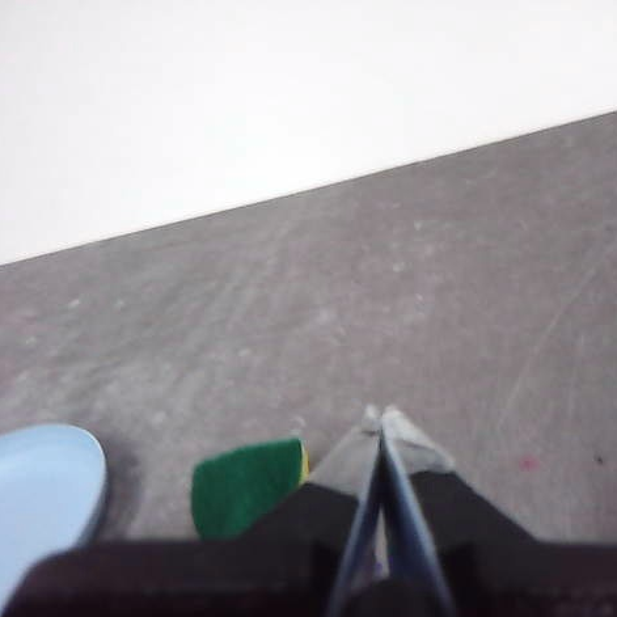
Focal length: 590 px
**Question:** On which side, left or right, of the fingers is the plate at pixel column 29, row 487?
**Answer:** Left.

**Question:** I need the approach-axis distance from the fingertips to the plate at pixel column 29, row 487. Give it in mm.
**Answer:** 236 mm.

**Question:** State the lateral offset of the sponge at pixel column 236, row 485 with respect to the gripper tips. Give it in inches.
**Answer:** Left: 3.1 in.

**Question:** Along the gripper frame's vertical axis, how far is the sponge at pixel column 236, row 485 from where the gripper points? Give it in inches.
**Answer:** Down: 5.2 in.

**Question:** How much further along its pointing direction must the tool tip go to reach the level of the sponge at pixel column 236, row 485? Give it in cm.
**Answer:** 15.3 cm.

